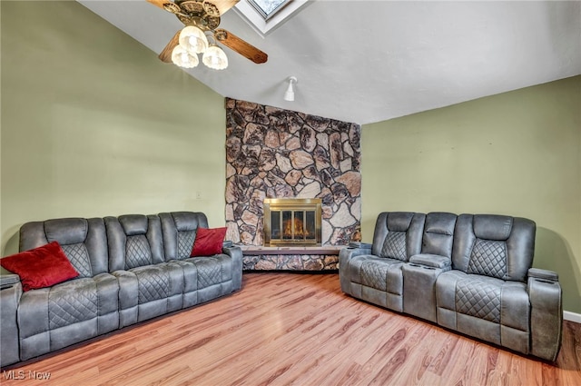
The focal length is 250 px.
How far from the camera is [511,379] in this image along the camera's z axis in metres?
1.74

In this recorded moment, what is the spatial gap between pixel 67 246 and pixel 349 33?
3.49 m

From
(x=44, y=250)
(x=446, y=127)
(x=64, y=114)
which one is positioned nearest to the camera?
(x=44, y=250)

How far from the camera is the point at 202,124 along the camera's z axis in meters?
4.01

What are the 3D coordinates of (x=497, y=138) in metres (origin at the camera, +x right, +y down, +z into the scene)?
(2.50, -0.66, 2.97)

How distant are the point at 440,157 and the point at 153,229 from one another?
13.1 feet

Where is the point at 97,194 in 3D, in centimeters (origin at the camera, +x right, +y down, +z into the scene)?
(-232, 2, 296)

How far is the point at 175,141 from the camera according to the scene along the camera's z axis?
369 cm

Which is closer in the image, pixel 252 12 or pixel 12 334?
pixel 12 334

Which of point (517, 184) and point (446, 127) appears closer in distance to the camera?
point (517, 184)

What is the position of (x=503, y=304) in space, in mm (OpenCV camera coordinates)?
(1797, 942, 2072)

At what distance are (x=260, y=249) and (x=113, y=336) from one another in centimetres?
210

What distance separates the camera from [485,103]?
3.06 m

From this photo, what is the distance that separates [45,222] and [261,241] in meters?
2.67

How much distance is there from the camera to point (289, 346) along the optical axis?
2.10 m

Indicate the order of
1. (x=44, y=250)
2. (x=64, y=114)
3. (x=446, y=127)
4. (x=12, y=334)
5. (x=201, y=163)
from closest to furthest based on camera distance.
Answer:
(x=12, y=334) → (x=44, y=250) → (x=64, y=114) → (x=446, y=127) → (x=201, y=163)

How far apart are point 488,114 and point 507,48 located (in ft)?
3.43

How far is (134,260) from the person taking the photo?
9.55 feet

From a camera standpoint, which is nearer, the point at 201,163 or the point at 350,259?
the point at 350,259

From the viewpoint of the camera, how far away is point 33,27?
256 cm

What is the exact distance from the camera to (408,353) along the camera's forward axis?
6.65 feet

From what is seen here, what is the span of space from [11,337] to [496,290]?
12.7ft

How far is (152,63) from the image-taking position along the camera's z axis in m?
3.46
